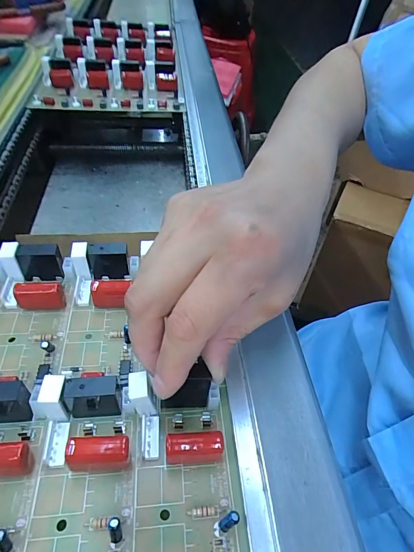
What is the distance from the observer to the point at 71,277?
0.245 metres

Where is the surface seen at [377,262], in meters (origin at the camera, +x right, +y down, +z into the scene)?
(0.377, -0.029, 0.789)

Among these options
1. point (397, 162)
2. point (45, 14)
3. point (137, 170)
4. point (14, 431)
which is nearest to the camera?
point (14, 431)

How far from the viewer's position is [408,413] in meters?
0.201

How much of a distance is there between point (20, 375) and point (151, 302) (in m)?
0.104

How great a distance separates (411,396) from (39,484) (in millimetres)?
198

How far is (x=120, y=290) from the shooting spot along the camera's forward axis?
0.741 feet

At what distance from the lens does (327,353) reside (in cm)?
36.4

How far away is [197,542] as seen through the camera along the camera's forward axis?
155 millimetres

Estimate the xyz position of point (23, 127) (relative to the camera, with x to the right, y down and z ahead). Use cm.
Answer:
(-21.3, -17.1, 41.3)

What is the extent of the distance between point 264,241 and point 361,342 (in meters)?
0.251

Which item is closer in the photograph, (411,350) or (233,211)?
(233,211)

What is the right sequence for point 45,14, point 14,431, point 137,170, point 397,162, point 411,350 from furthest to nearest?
1. point 45,14
2. point 137,170
3. point 397,162
4. point 411,350
5. point 14,431

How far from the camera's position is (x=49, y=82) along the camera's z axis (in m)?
0.468

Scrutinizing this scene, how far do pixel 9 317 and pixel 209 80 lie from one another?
0.430 meters

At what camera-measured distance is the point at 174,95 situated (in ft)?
1.562

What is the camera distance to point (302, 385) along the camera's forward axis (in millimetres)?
196

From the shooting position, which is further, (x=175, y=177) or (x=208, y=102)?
(x=175, y=177)

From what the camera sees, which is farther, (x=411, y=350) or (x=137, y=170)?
(x=137, y=170)

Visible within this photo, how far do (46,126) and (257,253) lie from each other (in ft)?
1.812

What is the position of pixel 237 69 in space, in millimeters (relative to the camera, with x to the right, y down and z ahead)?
(130, -887, 1529)

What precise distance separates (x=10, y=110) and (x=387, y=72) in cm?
37.8

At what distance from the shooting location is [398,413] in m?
0.207
